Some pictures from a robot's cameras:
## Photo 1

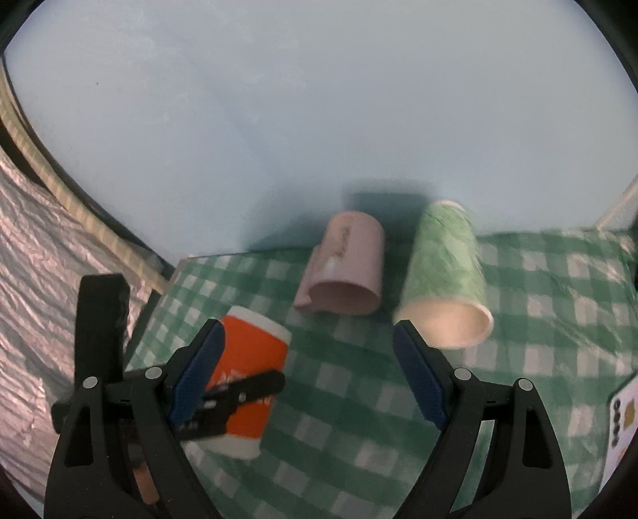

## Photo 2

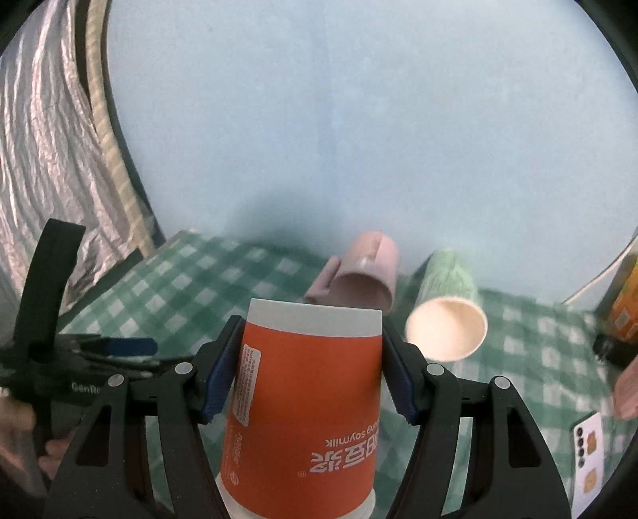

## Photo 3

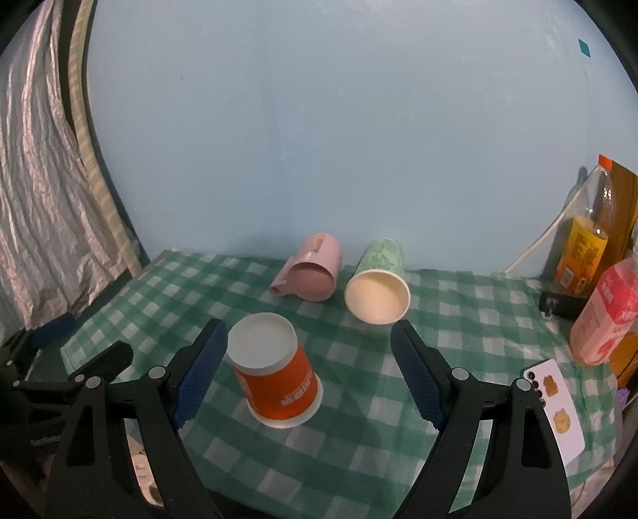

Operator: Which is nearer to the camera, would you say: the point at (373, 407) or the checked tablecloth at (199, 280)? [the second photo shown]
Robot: The point at (373, 407) is nearer the lens.
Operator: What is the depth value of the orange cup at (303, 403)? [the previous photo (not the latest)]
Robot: Roughly 7.2 centimetres.
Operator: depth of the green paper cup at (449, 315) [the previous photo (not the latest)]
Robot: I'd estimate 26.1 centimetres.
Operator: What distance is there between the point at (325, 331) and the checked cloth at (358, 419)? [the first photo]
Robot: That's roughly 10.7 centimetres.
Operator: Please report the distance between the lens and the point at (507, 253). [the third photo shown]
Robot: Roughly 33.8 centimetres.
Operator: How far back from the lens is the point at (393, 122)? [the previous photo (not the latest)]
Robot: Somewhere near 23.8 centimetres.
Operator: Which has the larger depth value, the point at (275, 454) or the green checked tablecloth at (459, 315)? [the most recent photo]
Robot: The green checked tablecloth at (459, 315), I'd say.
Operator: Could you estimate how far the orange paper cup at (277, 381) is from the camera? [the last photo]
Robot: About 17.9 centimetres from the camera.
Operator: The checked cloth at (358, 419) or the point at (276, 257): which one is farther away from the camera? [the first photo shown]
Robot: The point at (276, 257) is farther.
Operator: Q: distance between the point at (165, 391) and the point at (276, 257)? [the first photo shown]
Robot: They're about 31.8 centimetres apart.
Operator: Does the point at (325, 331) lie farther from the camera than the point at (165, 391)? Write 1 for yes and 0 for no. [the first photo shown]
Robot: 1
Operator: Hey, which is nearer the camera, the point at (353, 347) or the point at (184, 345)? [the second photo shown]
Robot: the point at (353, 347)
